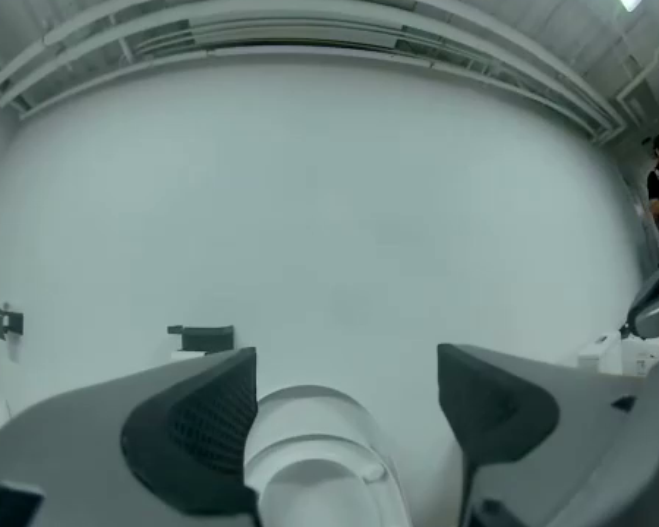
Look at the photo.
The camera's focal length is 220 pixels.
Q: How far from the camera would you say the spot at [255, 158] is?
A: approx. 85.0 centimeters
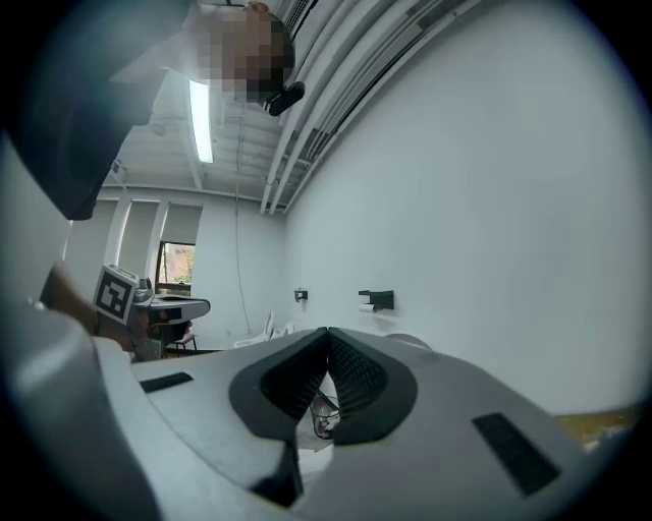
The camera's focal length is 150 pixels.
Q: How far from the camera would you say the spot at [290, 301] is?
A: approx. 228.7 centimeters
